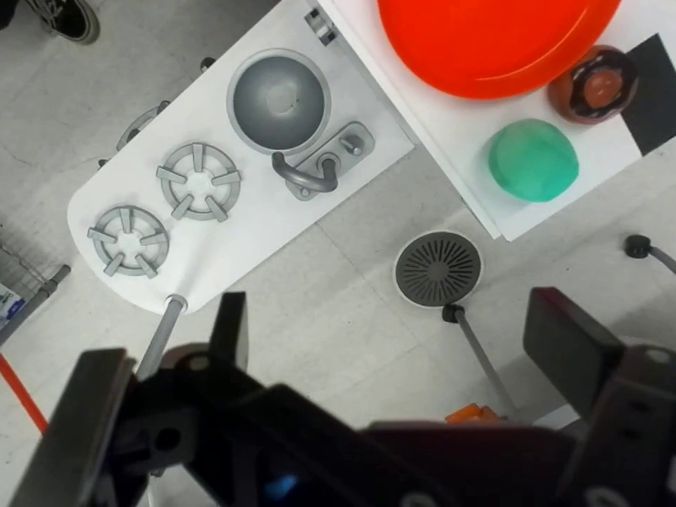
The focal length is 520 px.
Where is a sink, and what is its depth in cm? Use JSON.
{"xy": [279, 102], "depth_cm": 82.6}
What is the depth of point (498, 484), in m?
0.08
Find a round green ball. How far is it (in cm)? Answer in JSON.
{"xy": [534, 160], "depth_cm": 39.8}
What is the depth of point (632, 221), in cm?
132.4
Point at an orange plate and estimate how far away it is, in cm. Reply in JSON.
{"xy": [498, 41], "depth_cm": 40.7}
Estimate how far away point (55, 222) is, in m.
1.38
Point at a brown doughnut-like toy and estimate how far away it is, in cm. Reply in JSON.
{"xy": [594, 86], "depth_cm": 40.0}
